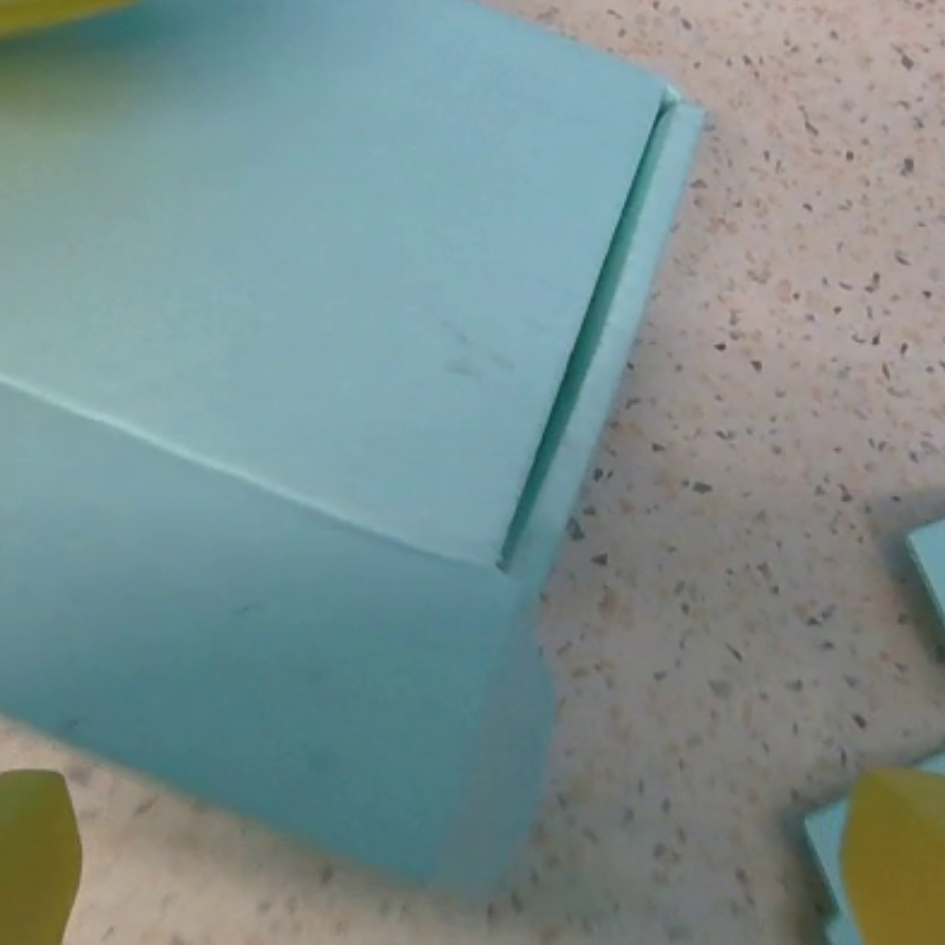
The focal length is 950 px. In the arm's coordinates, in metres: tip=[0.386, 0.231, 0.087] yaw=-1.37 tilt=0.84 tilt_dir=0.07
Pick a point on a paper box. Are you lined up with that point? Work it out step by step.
Paper box: at (155, 242)
Spot straight below the gripper: (429, 821)
Offset right in the picture ≈ -0.042 m
Offset up in the picture ≈ 0.081 m
Picture right, in the arm's axes = (cos(yaw), sin(yaw)) = (cos(-1.37), sin(-1.37)) = (0.199, -0.980)
Picture up, in the arm's axes = (-sin(yaw), cos(yaw)) = (0.980, 0.199)
Move = offset right × picture right + offset up × picture up = -0.042 × (0.199, -0.980) + 0.081 × (0.980, 0.199) = (0.071, 0.057) m
New position = tip + move = (0.386, 0.231) + (0.071, 0.057) = (0.457, 0.288) m
Length of the move = √(0.071² + 0.057²) = 0.091 m
Lined up (within 0.02 m)? 0.091 ≥ 0.02, so no
